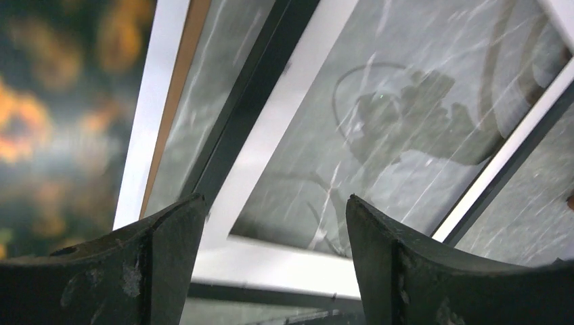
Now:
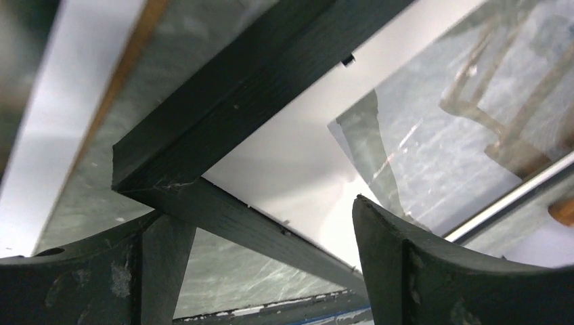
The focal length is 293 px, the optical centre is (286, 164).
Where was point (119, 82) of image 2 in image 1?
[151, 186]
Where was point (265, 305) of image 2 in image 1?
[286, 319]
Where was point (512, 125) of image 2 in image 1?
[431, 146]
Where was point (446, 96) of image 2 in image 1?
[348, 144]
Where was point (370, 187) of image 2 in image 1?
[327, 213]
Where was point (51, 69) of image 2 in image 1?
[124, 188]
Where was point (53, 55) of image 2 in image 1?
[124, 182]
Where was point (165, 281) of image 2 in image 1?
on the gripper
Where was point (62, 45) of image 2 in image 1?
[127, 178]
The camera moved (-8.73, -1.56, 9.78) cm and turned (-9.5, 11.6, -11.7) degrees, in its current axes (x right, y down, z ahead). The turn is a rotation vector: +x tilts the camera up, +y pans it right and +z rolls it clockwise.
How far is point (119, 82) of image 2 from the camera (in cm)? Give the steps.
Match in image 1: (151, 186)
Lens distortion: small
Corrected for the turn = (151, 186) rotated by (9.5, -11.6, 11.7) degrees = (72, 99)
Parallax in x = 72 - 119 = -47 px
Pixels from centre = 72 - 286 = -214 px
Depth = (focal length * move right - pixels from centre * move ahead) / parallax = (293 * (-8.73) - (-214) * 9.78) / (-47) = (-2557.89 - (-2092.92)) / (-47) = -464.97 / (-47) = 9.9 cm
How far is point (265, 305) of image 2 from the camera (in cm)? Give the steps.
Match in image 1: (286, 319)
Lens distortion: small
Corrected for the turn = (286, 319) rotated by (9.5, -11.6, 11.7) degrees = (202, 256)
Parallax in x = 202 - 265 = -63 px
Pixels from centre = 202 - 286 = -84 px
Depth = (focal length * move right - pixels from centre * move ahead) / parallax = (293 * (-8.73) - (-84) * 9.78) / (-63) = (-2557.89 - (-821.52)) / (-63) = -1736.37 / (-63) = 27.6 cm
